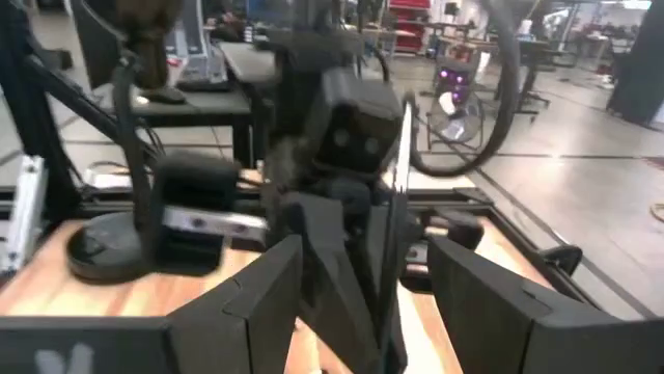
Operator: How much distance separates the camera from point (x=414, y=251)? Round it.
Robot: 21 cm.
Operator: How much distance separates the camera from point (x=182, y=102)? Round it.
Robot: 84 cm.
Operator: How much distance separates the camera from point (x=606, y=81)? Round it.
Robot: 416 cm.
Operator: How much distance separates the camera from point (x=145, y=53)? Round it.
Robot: 43 cm.
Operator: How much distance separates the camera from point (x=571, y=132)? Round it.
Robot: 387 cm.
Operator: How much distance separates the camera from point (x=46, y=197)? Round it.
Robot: 48 cm.
